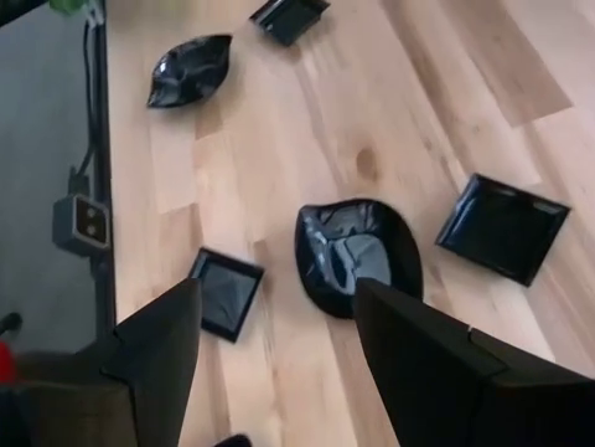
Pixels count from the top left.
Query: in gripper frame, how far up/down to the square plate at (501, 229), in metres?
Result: 0.044 m down
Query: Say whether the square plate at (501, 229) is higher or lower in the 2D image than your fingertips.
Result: Higher
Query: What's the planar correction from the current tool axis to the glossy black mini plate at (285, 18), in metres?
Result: 0.030 m right, 0.109 m up
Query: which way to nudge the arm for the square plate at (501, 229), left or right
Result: Right
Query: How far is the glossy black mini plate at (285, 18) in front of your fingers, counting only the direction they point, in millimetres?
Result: Approximately 367 mm
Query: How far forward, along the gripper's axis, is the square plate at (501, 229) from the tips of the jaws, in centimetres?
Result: Approximately 16.0 cm
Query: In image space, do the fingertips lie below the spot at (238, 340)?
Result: No
